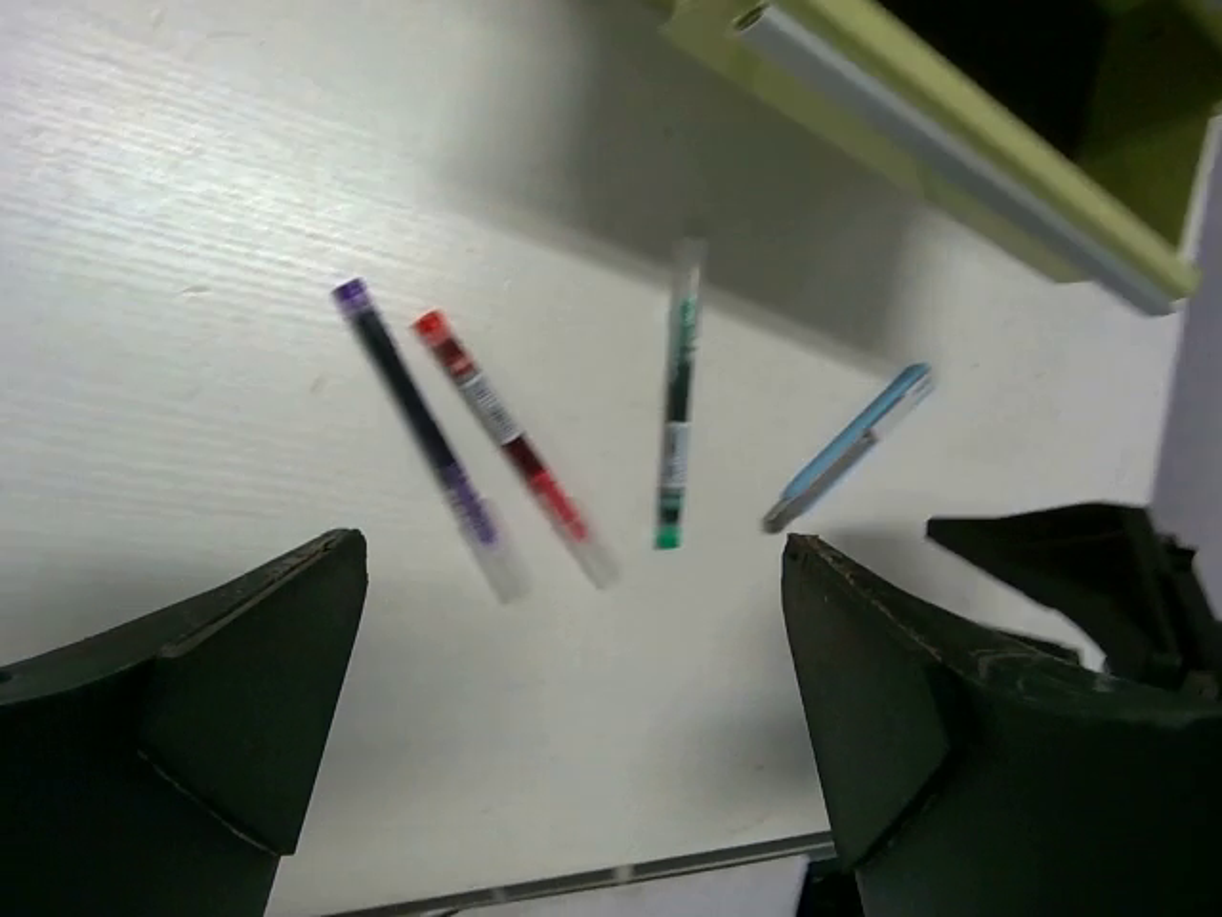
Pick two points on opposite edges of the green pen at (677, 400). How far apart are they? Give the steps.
Real span ≈ 14.4 cm
Edge pixels: (664, 549), (692, 237)
Apparent span = √((692 − 664)² + (549 − 237)²) = 313 px
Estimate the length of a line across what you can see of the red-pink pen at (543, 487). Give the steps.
Real span ≈ 14.1 cm
Edge pixels: (425, 316), (609, 582)
Apparent span = √((609 − 425)² + (582 − 316)²) = 323 px
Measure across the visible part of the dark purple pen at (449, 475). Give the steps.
Real span ≈ 13.8 cm
Edge pixels: (344, 283), (513, 591)
Apparent span = √((513 − 344)² + (591 − 283)²) = 351 px
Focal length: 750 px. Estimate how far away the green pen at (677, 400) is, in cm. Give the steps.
Depth = focal length × real span ÷ apparent span = 750 × 14.4 ÷ 313 = 34.5 cm
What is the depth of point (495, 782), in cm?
32.1
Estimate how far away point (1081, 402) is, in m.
0.533
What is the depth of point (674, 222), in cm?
33.7
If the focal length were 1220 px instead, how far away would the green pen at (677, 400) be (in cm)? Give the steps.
Depth = focal length × real span ÷ apparent span = 1220 × 14.4 ÷ 313 = 56.1 cm
